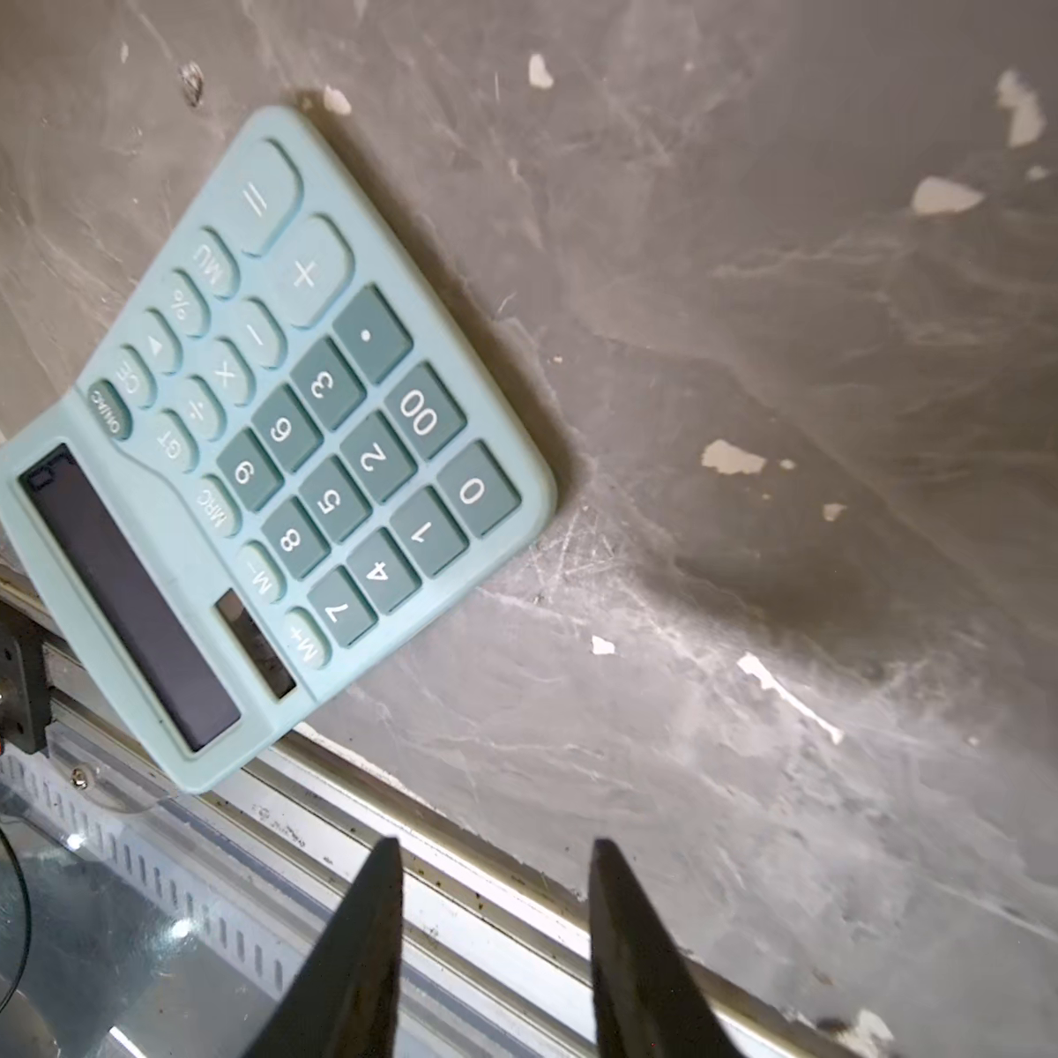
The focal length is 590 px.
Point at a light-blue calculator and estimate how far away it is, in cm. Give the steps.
Position in the image: (281, 472)
Edges: (127, 302), (390, 652)
Apparent size = √((390 - 127)² + (652 - 302)²) = 438 px
Physical size ≈ 12.2 cm
Depth = focal length · physical size / apparent size = 590 · 12.2 / 438 = 16.4 cm
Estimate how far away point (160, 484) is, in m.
0.178
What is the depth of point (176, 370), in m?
0.170
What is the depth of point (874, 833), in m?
0.138
